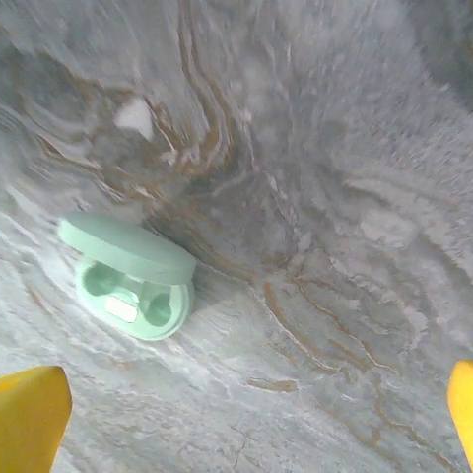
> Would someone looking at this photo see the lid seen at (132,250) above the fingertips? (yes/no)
yes
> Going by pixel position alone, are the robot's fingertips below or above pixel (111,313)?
below
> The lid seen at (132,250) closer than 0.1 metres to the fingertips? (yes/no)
yes
